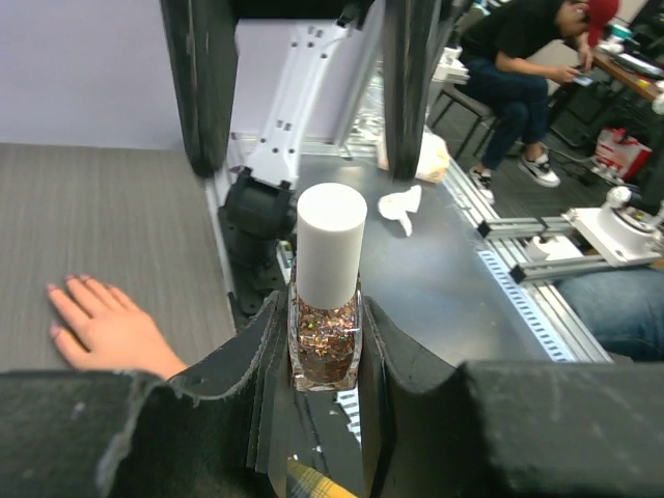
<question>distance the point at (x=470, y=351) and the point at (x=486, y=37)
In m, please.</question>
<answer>2.305 metres</answer>
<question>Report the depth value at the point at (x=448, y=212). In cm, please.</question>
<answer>82.0 centimetres</answer>
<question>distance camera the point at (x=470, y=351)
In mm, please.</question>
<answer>594 millimetres</answer>
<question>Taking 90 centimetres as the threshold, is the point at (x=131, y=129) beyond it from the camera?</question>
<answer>no</answer>
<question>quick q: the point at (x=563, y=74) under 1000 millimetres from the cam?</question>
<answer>no</answer>
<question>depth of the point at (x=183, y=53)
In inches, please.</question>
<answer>3.6 inches</answer>
